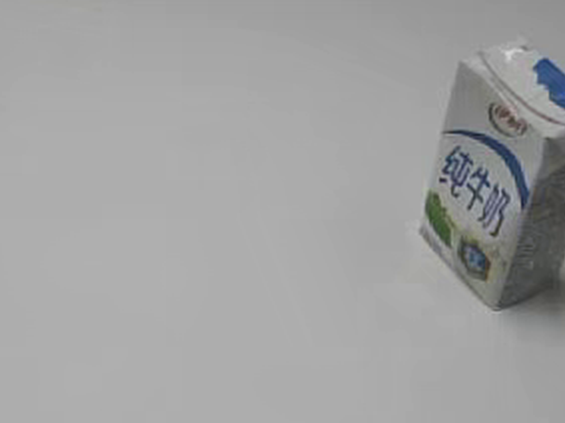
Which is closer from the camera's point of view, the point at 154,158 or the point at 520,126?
the point at 520,126

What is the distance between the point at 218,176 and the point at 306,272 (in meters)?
0.09

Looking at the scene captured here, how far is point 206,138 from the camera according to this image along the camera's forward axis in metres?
0.58

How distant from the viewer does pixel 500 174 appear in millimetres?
451

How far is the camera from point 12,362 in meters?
0.44

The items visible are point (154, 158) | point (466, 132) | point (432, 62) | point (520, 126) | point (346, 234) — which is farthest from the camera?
point (432, 62)

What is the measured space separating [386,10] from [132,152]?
237 mm

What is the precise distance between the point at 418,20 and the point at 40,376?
0.39 meters

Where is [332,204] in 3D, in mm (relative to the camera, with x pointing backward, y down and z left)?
(-541, -4, -27)

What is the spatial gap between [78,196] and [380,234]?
0.544 ft

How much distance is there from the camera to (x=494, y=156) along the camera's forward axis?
1.482 ft

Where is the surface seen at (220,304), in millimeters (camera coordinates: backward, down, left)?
(-478, 46, 30)

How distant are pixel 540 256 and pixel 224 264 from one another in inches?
6.07

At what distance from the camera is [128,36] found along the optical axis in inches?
26.27

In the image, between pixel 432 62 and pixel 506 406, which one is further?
pixel 432 62

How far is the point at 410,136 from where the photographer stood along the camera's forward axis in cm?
59.4

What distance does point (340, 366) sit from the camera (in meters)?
0.45

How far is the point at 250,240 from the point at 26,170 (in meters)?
0.14

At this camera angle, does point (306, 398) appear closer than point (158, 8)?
Yes

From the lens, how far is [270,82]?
631 millimetres

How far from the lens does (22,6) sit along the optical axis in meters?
0.69

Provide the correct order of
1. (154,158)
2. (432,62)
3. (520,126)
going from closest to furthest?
(520,126), (154,158), (432,62)

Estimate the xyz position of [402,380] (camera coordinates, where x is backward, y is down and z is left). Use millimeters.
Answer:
(-447, 77, -55)
